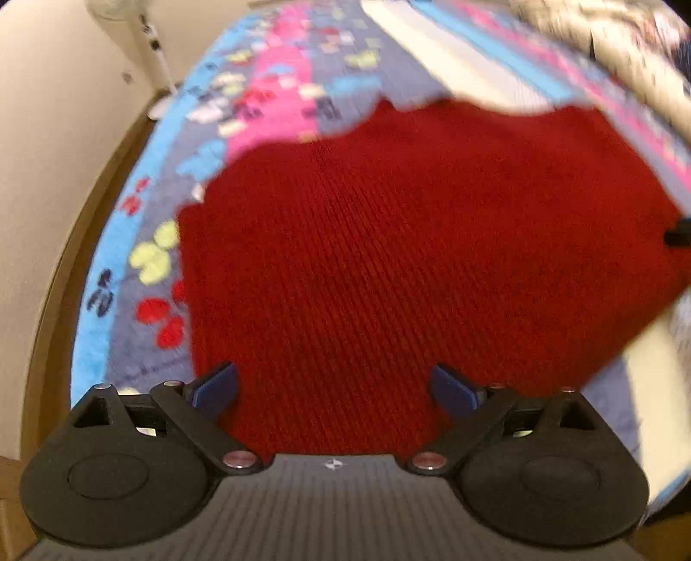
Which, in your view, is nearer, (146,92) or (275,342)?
(275,342)

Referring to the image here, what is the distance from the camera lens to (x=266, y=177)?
0.759ft

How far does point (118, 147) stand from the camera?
1.260m

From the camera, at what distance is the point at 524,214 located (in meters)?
0.202

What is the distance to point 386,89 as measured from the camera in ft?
1.333

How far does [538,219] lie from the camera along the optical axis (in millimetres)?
199

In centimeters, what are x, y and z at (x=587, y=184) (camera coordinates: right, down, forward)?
(22.8, -9.5, 21.6)

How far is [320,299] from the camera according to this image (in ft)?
0.605

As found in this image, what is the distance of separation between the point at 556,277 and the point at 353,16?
106.7cm

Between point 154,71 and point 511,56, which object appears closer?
point 511,56

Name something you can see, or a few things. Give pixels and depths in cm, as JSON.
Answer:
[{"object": "white fan stand", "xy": [156, 52], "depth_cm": 120.8}, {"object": "flowered blanket", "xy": [276, 99], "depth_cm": 41.3}, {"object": "red knitted garment", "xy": [410, 258], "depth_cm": 18.8}]

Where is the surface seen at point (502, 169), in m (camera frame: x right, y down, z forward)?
(0.137, -0.099, 0.228)

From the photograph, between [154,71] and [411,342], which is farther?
[154,71]

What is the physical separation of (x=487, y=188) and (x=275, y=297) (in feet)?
0.568

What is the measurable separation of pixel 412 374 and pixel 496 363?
0.047m

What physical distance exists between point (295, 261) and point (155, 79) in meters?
2.142

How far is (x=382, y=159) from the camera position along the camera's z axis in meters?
0.240

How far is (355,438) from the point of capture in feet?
0.486
